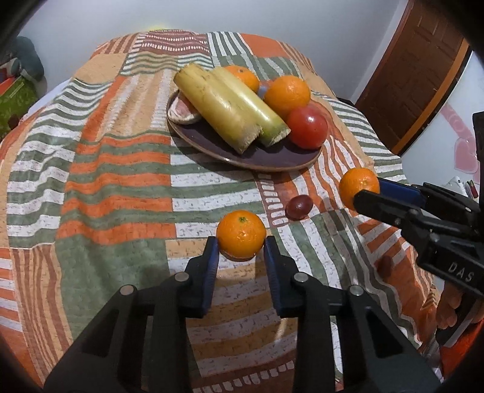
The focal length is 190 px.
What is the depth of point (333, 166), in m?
0.221
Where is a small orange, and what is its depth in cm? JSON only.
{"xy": [241, 234], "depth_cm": 11.3}
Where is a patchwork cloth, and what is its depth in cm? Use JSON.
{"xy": [115, 187], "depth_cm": 12.6}
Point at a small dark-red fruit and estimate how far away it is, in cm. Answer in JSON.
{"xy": [299, 206], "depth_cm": 15.6}
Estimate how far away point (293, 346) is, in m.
0.092
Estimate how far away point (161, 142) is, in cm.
16.5
